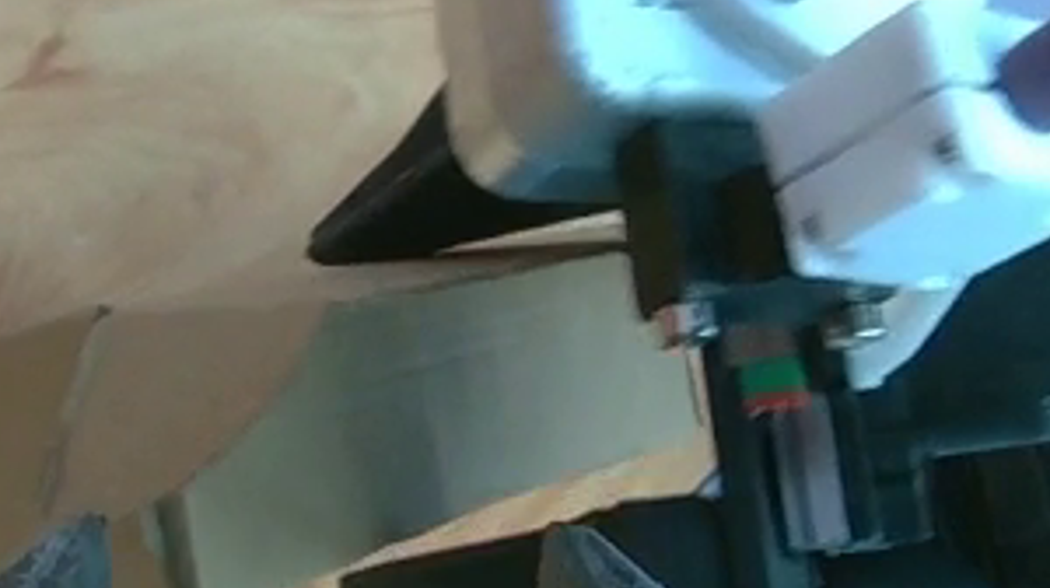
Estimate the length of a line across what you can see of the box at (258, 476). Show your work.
Actual span ≈ 4.8 cm
Edge pixels: (216, 292), (283, 586)
Apparent span = sqrt((283 - 216)^2 + (586 - 292)^2) = 302 px
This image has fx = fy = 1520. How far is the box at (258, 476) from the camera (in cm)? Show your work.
Distance from the camera = focal length * actual span / apparent span = 1520 * 4.8 / 302 = 24.2 cm
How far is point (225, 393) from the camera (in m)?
0.235
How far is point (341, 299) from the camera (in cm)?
24.7
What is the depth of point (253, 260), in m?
0.399
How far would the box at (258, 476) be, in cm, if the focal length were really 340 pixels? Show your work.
Distance from the camera = focal length * actual span / apparent span = 340 * 4.8 / 302 = 5.4 cm
